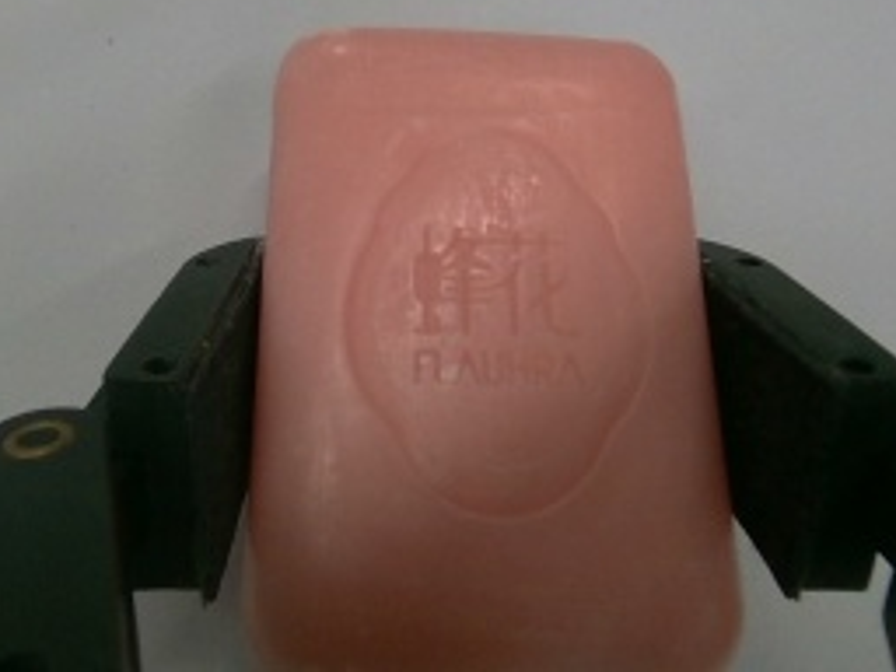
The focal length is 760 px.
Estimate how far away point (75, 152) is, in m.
0.118
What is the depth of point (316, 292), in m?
0.079
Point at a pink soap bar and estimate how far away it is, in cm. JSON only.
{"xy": [495, 530], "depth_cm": 7.2}
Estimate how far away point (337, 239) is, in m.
0.080
